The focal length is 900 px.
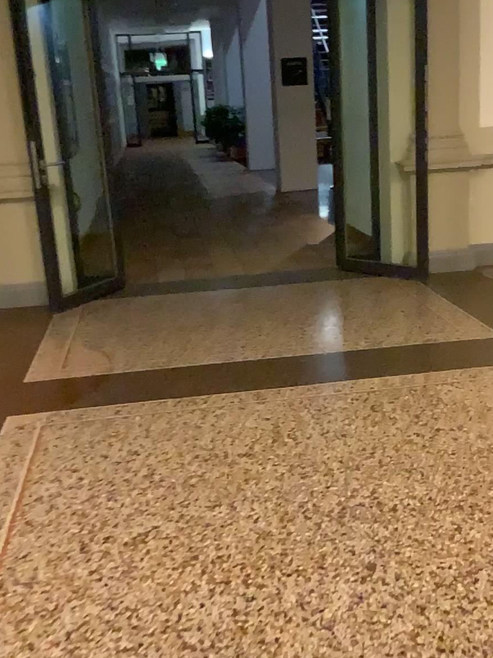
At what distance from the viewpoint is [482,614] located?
2463 millimetres

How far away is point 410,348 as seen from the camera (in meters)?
4.90

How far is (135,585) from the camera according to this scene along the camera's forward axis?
2.76 metres

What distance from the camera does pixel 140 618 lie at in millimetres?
2583

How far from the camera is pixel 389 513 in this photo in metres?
3.10

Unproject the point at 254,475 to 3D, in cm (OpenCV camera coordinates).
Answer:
(3, 57, 350)

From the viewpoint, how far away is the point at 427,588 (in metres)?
2.61

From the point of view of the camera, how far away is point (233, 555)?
114 inches

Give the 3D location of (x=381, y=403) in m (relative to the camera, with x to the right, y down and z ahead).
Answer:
(0.63, 0.35, 4.16)

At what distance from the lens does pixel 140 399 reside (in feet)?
14.5

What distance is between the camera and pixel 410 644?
7.75 ft
